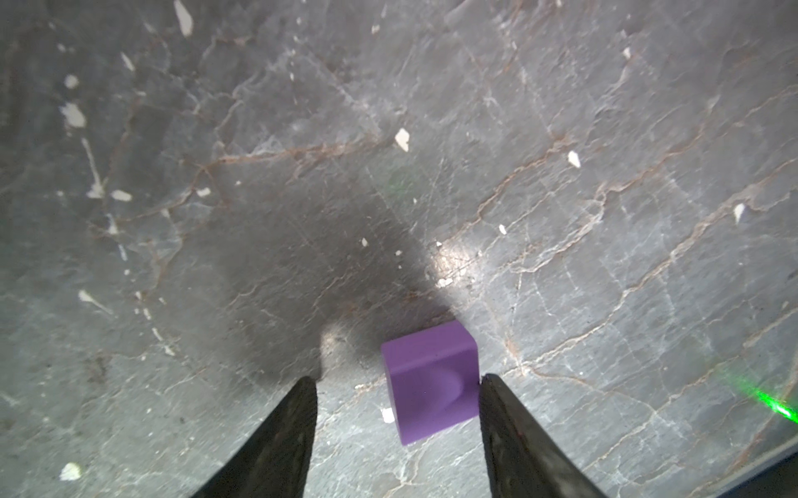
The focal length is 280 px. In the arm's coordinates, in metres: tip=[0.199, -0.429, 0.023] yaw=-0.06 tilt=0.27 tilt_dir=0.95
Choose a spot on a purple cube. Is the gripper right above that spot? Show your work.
Purple cube: pixel (430, 358)
Spot straight below the gripper: (396, 397)
Gap right in the picture ≈ 0.010 m
Gap up in the picture ≈ 0.015 m
Picture right, in the arm's axes = (cos(yaw), sin(yaw)) = (cos(-0.06), sin(-0.06)) = (0.998, -0.060)
Picture up, in the arm's axes = (-sin(yaw), cos(yaw)) = (0.060, 0.998)
Move = gap right × picture right + gap up × picture up = 0.010 × (0.998, -0.060) + 0.015 × (0.060, 0.998) = (0.011, 0.014) m
Goal = tip + move = (0.199, -0.429) + (0.011, 0.014) = (0.210, -0.415) m
Length of the move = √(0.011² + 0.014²) = 0.018 m
Lined up (within 0.02 m)? 0.018 < 0.02, so yes
